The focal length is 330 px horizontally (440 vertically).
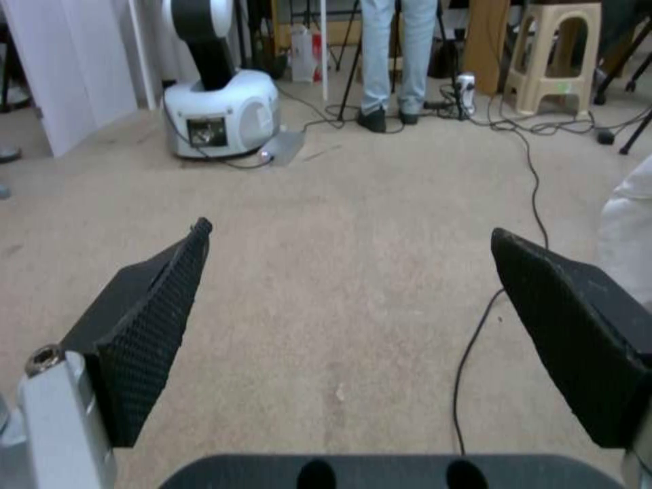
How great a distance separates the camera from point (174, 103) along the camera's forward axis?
145.7 centimetres

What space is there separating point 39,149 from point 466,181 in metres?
2.204

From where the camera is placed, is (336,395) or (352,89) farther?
(352,89)

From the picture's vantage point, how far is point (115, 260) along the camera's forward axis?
3.308 ft

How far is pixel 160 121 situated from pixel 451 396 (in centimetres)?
210.5

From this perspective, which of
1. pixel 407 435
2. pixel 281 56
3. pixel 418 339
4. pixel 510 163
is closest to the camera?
pixel 407 435

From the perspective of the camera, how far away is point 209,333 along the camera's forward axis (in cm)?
77.6

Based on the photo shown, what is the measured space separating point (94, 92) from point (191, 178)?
1077 mm

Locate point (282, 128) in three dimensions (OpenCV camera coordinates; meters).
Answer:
(-0.255, -0.500, 1.861)

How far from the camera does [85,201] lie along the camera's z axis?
131.0cm

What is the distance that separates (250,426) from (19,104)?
313.5 cm

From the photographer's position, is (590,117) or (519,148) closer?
(519,148)

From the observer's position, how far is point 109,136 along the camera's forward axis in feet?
6.221

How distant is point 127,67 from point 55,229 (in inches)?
56.85

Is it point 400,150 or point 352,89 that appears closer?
point 400,150

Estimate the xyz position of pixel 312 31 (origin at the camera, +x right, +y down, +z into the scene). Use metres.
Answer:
(-0.124, -1.281, 2.614)

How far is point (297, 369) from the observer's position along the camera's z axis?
27.27 inches

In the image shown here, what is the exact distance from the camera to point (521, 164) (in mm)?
1414

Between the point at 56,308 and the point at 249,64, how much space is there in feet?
8.400

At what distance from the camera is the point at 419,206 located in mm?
1183

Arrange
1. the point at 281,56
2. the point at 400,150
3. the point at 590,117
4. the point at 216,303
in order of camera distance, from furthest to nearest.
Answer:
the point at 281,56
the point at 590,117
the point at 400,150
the point at 216,303

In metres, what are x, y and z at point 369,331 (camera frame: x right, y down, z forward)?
(0.094, 0.142, 0.760)

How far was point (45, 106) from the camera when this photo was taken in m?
1.635
